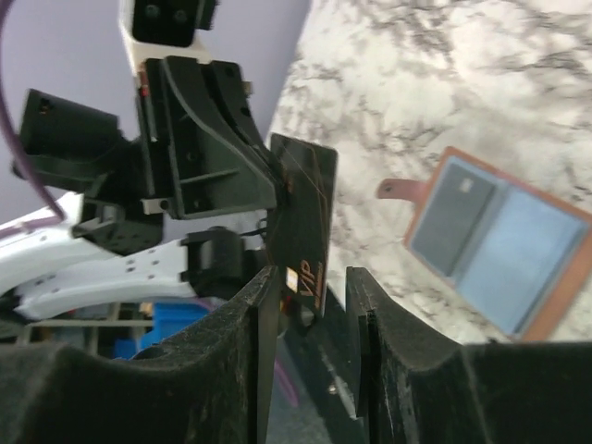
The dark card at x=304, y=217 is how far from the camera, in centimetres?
20.1
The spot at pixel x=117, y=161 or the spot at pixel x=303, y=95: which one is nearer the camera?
spot at pixel x=117, y=161
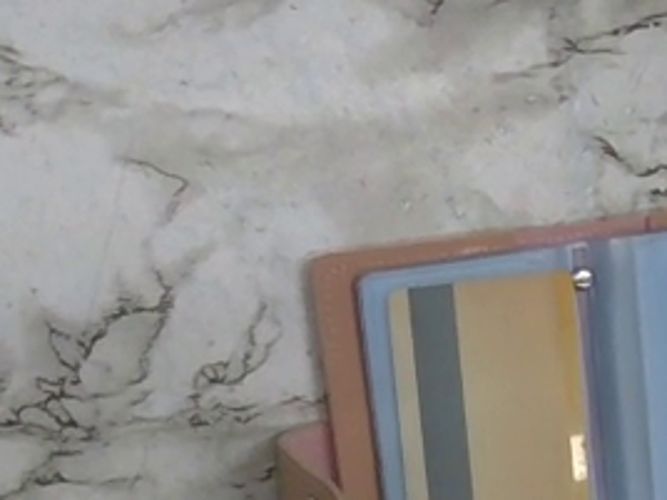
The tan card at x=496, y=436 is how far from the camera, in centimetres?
28.3
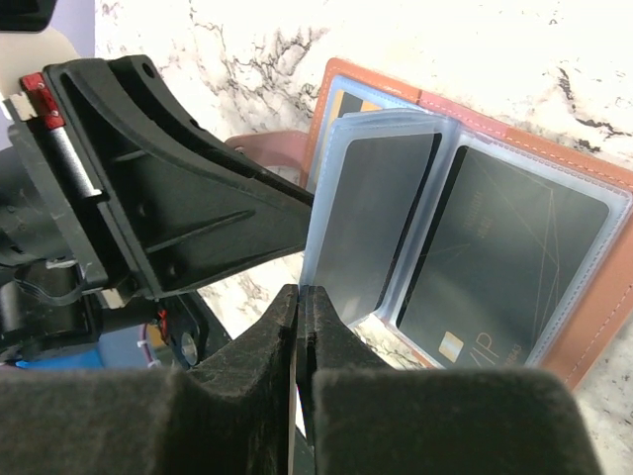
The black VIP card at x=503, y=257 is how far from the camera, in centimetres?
14.9
